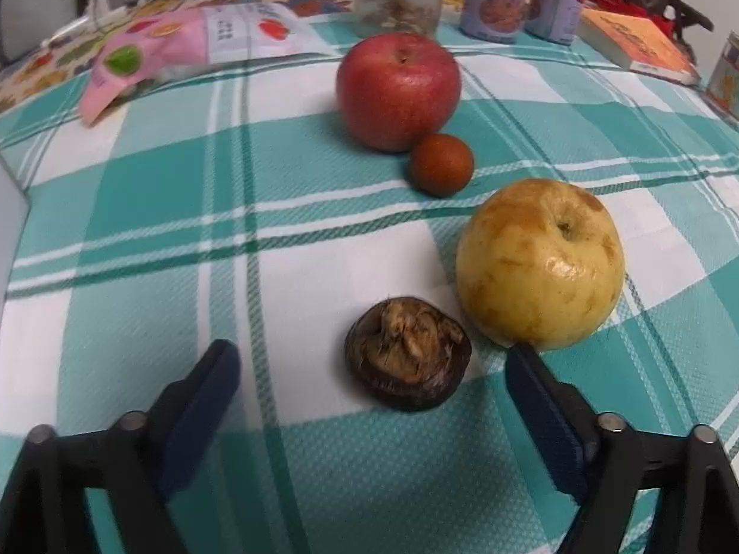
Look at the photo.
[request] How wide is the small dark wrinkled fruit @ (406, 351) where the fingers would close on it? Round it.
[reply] 4 centimeters
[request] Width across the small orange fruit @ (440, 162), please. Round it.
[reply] 3 centimeters
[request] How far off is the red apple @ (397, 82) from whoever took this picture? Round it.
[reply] 16 centimeters
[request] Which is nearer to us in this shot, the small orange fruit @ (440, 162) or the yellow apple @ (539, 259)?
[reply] the yellow apple
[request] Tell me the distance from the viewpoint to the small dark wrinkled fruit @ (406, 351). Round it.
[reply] 11 centimeters
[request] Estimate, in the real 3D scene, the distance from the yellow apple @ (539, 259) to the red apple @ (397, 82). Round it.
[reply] 11 centimeters
